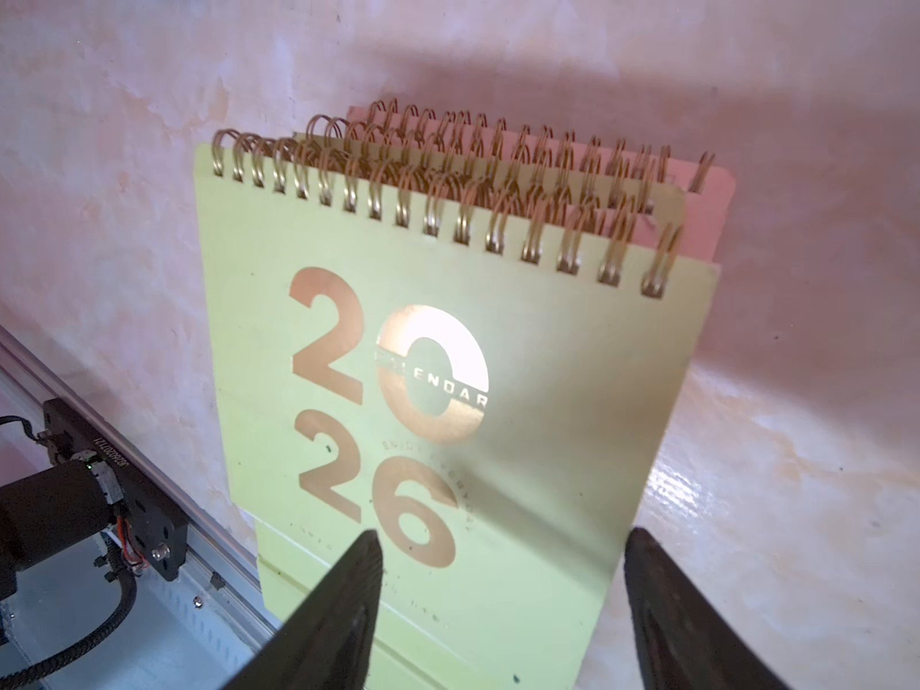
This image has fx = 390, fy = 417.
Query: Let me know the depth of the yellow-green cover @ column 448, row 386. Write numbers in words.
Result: ten centimetres
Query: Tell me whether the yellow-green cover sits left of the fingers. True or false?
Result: true
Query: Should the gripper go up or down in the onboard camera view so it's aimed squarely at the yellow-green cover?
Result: up
